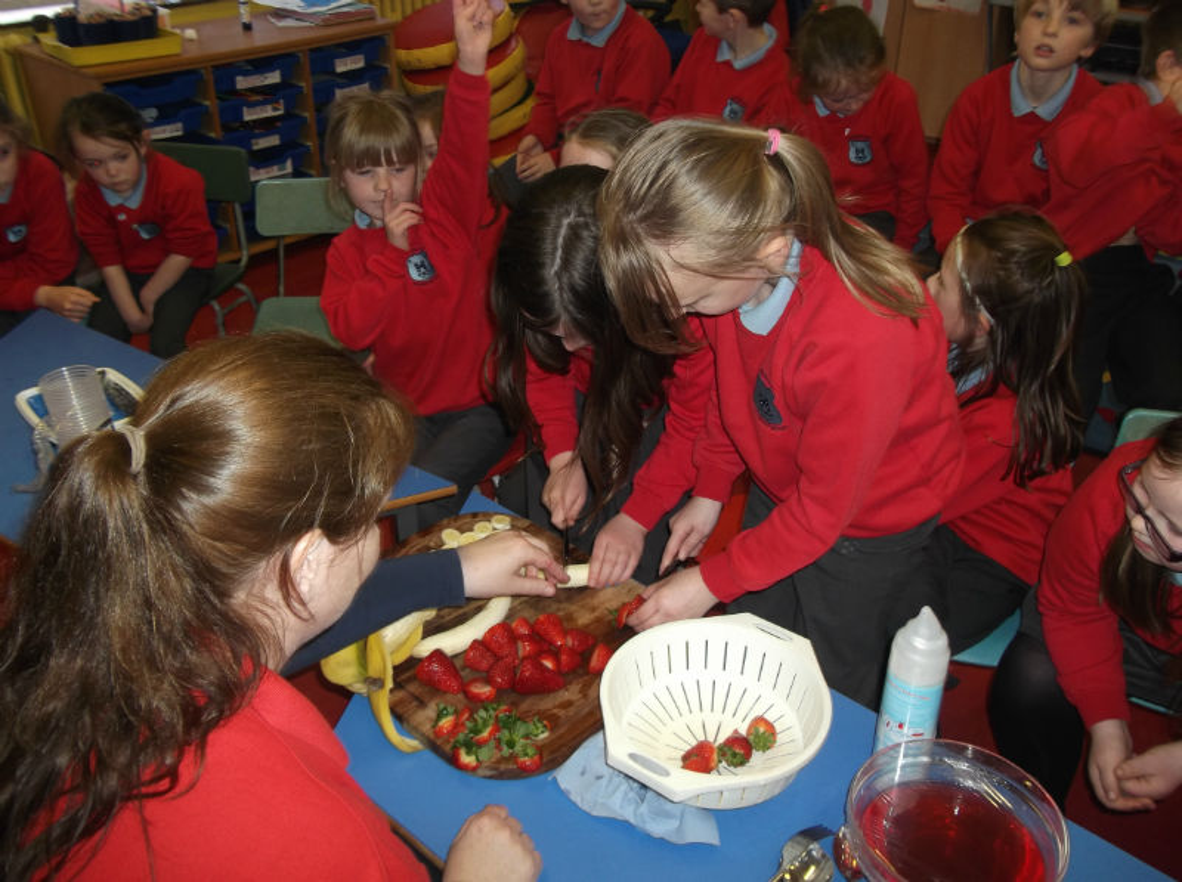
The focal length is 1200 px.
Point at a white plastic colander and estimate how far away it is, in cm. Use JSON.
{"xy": [712, 705], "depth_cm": 131.5}
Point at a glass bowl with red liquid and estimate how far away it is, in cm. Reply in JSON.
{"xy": [950, 817], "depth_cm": 115.5}
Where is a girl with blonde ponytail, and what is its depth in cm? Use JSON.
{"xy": [791, 381], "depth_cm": 140.6}
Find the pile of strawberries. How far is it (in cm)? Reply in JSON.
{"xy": [516, 659], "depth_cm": 138.7}
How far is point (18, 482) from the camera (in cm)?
171.7
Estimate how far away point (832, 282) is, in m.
1.365
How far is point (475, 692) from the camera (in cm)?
133.9
